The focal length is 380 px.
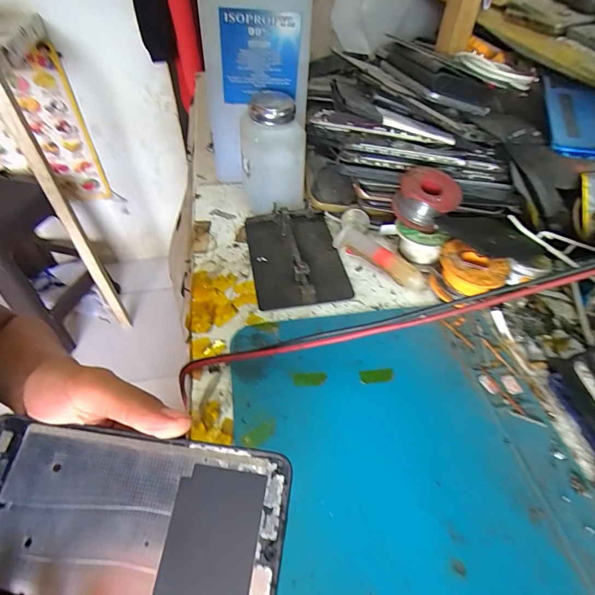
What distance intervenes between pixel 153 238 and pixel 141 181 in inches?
9.97

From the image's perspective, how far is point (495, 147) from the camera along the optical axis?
36.8cm

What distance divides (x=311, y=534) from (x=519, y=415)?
152mm

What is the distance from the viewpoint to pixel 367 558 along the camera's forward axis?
0.19 meters

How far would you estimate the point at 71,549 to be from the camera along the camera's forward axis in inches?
6.48

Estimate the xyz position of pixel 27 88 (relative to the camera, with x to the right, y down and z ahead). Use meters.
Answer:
(-0.843, -0.652, 1.175)

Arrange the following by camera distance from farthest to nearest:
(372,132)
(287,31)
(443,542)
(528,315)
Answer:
(372,132), (287,31), (528,315), (443,542)

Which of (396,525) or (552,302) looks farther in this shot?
(552,302)

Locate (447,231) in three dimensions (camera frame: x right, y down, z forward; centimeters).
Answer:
(13.1, -5.8, 32.7)

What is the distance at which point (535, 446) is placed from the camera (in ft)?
0.76

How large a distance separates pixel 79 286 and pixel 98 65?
85.8cm

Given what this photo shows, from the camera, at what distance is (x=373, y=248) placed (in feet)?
1.06

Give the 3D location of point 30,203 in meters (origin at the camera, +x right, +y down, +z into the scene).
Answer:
(-1.014, -0.358, 1.427)

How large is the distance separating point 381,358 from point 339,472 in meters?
0.09

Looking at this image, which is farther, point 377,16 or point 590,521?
point 377,16

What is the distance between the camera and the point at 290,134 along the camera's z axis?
327 mm

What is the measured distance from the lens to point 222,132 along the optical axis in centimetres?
40.5

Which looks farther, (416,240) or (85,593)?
(416,240)

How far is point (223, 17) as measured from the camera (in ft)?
1.03

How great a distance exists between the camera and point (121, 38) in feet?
3.69

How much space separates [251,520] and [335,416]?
9.6 centimetres

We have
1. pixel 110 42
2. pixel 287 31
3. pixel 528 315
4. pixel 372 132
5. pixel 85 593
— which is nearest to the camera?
pixel 85 593
